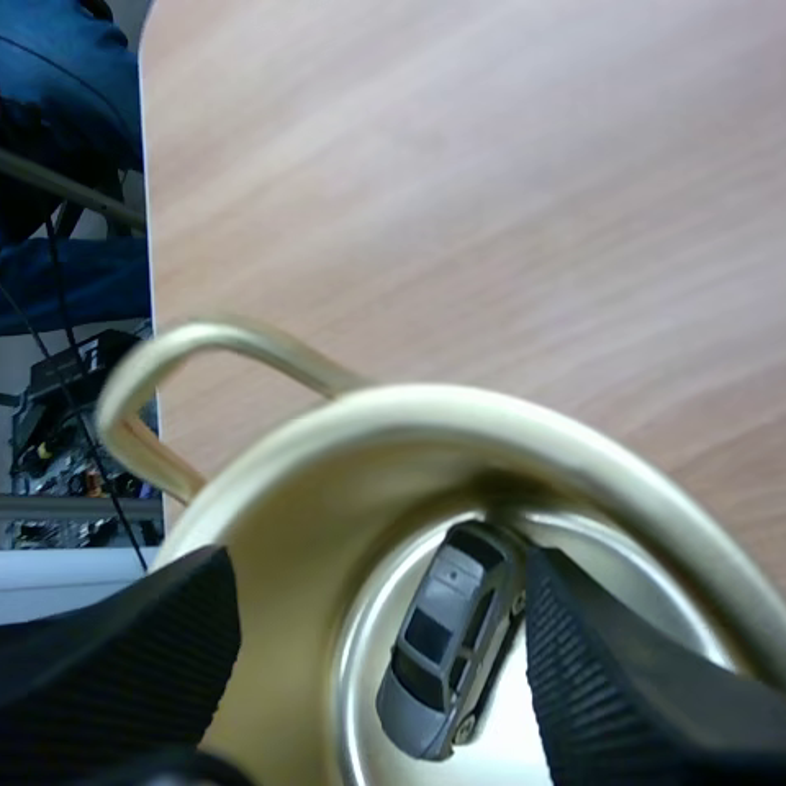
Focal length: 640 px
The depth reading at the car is 16.3 centimeters.
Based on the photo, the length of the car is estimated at 6.5 centimeters.
